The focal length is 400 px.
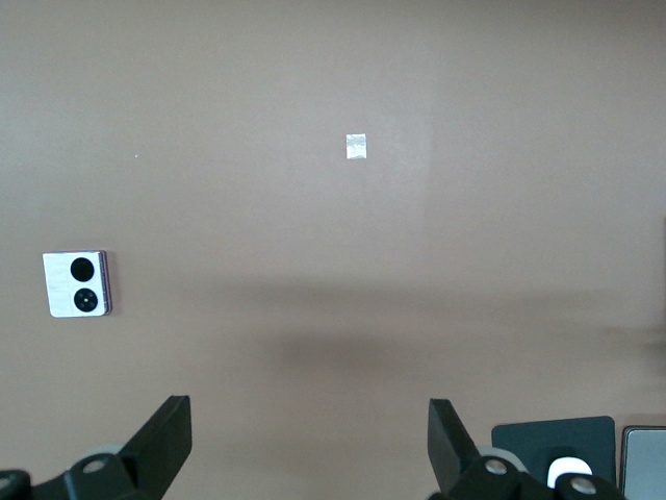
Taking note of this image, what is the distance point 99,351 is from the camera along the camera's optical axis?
21.25 inches

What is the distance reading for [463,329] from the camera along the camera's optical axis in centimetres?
52.3

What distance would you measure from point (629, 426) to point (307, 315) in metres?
0.451

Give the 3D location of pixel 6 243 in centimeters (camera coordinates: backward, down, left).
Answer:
(-52.6, -1.5, 43.3)

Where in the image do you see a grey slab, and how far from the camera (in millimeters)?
(645, 459), 528 millimeters

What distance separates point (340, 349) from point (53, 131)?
460 millimetres

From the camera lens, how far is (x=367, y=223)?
0.510 meters

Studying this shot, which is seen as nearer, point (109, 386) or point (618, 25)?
point (618, 25)

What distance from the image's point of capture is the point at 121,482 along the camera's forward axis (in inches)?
3.89

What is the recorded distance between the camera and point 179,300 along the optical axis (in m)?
0.528

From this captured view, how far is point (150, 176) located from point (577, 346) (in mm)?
592

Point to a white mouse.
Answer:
[567, 471]

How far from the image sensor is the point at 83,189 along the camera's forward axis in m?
0.515

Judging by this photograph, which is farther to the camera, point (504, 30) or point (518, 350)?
point (518, 350)

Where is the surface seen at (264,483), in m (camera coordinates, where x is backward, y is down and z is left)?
(-0.556, 0.318, 0.099)

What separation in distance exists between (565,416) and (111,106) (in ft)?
2.332

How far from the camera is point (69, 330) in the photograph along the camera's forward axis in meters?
0.538

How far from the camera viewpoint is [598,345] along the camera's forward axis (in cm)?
52.0

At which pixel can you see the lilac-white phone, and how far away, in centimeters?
[75, 283], 51.4 centimeters
